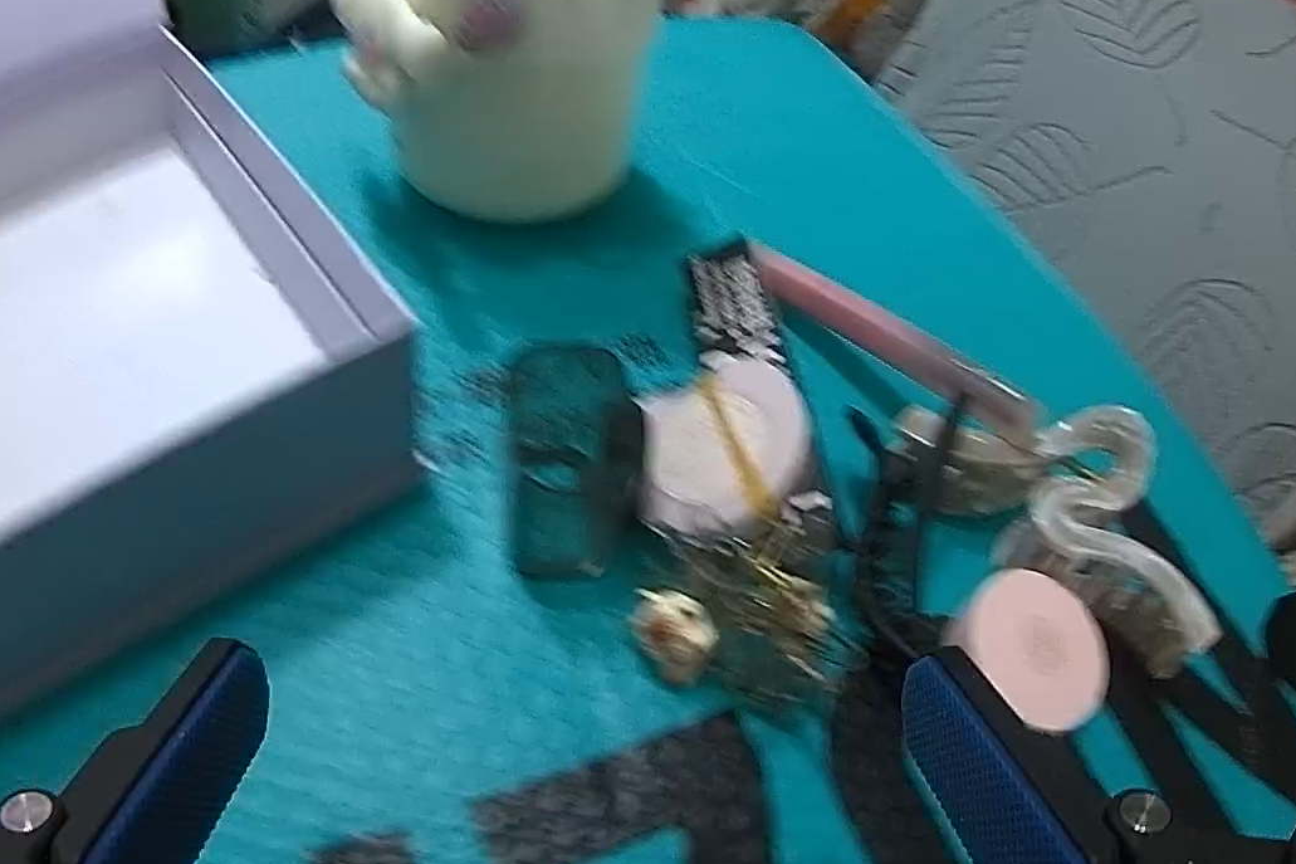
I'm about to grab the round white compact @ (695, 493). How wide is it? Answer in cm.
around 4.3 centimetres
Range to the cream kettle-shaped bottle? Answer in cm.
around 20.7 centimetres
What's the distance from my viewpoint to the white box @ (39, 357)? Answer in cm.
around 21.4 centimetres
